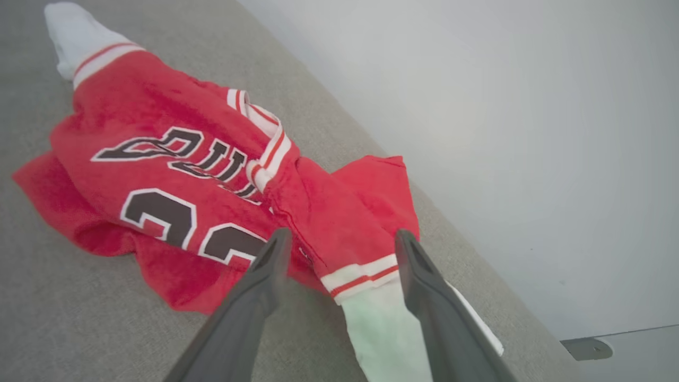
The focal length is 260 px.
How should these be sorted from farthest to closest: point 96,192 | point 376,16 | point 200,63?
point 376,16 → point 200,63 → point 96,192

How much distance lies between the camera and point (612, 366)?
0.387 metres

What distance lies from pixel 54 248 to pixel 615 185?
19.86 inches

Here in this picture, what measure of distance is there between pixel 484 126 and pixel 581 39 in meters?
0.124

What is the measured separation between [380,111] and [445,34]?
140 mm

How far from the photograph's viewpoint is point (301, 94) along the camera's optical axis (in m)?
0.315

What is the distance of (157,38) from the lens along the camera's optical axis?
10.83 inches

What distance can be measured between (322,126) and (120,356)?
0.832 feet

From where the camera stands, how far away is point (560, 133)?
28.9 cm

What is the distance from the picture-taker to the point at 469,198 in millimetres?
397

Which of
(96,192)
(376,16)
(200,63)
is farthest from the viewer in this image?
(376,16)

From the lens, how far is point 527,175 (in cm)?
33.3

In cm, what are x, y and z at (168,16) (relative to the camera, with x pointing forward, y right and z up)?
(30.1, -19.9, 20.3)

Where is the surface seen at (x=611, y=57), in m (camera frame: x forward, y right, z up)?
(0.233, 0.258, 0.124)

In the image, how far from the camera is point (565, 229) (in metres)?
0.335

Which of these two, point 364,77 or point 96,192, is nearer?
point 96,192

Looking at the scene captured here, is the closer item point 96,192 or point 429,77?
point 96,192

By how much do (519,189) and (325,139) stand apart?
0.268 meters

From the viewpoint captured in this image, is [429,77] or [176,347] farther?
[429,77]

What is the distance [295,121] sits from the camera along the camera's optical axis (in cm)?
28.7

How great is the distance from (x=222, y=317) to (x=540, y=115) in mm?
364

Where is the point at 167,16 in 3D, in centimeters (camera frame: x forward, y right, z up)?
(29.9, -20.0, 20.2)

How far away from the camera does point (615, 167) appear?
0.272 meters
